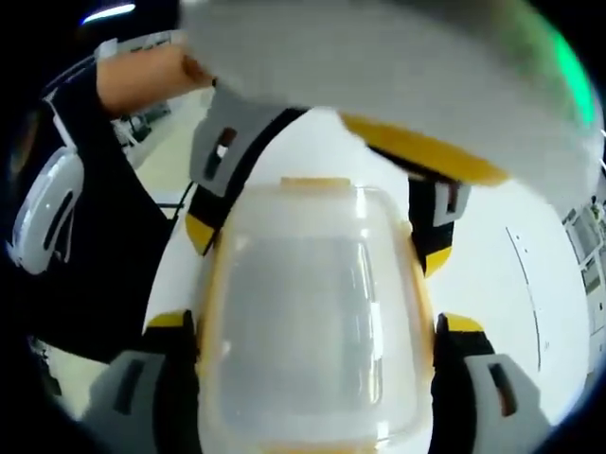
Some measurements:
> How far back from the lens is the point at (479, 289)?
7.3 inches
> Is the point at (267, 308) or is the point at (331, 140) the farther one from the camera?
the point at (331, 140)
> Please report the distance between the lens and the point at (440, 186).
3.3 inches
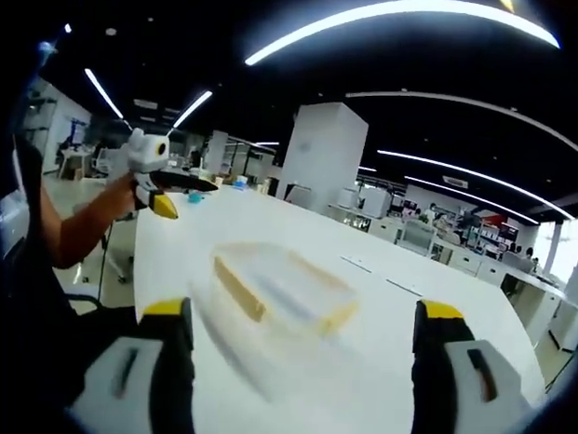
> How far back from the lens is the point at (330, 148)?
122.9 inches
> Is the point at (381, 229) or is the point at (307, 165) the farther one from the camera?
the point at (307, 165)
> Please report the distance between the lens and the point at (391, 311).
13.0 inches
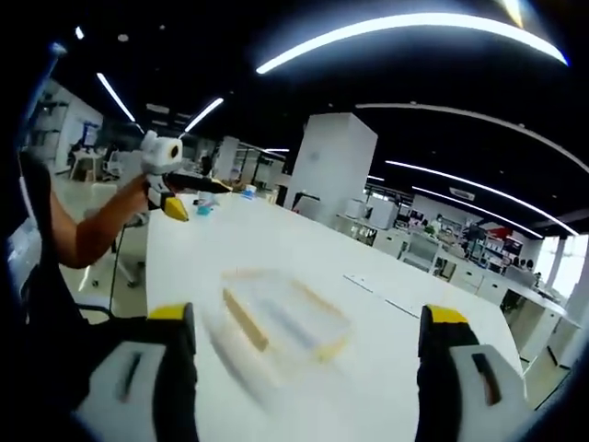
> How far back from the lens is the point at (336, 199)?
130.4 inches
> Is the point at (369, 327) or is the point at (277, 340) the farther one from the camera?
the point at (369, 327)
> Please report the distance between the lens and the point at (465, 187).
178.2 inches
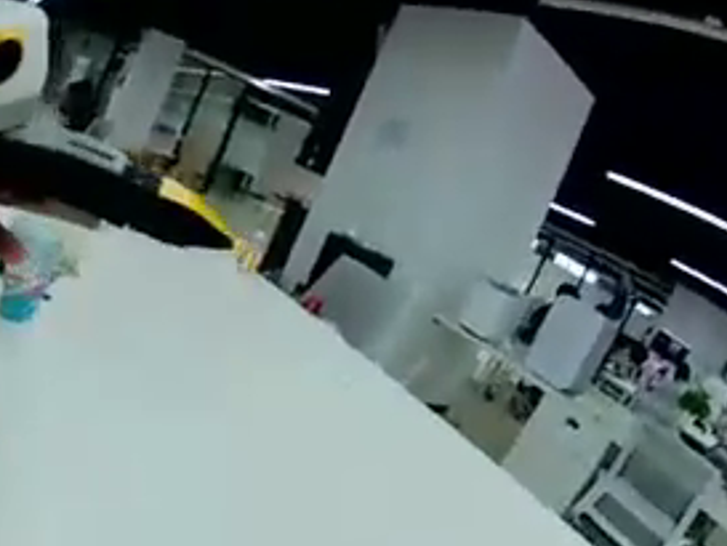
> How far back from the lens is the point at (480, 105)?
125.2 inches
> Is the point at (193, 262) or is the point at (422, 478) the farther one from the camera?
the point at (193, 262)
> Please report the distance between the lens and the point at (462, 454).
44.9 inches
